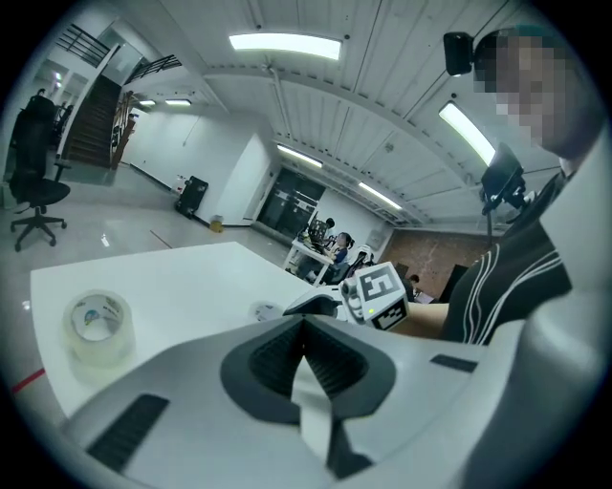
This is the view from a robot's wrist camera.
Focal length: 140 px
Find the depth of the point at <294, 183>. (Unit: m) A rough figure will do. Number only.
3.9

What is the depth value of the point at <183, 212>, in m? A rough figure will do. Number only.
2.4

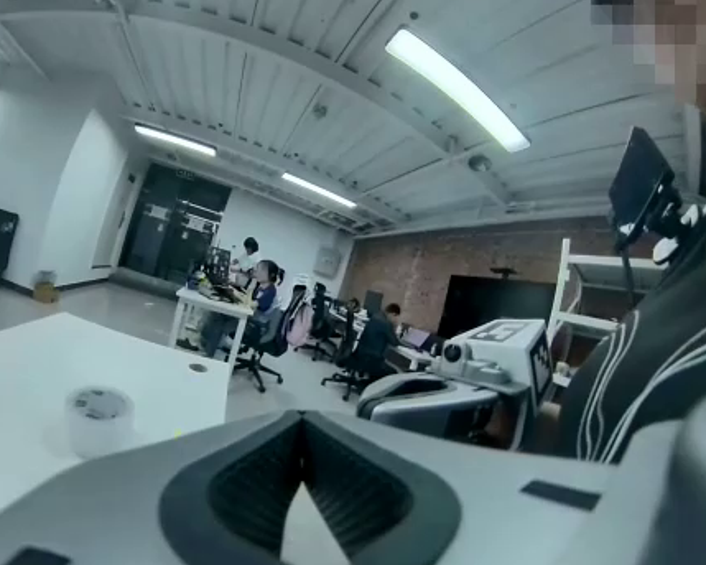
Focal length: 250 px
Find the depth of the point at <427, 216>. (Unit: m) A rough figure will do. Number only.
3.7

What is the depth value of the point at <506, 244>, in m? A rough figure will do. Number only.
2.5

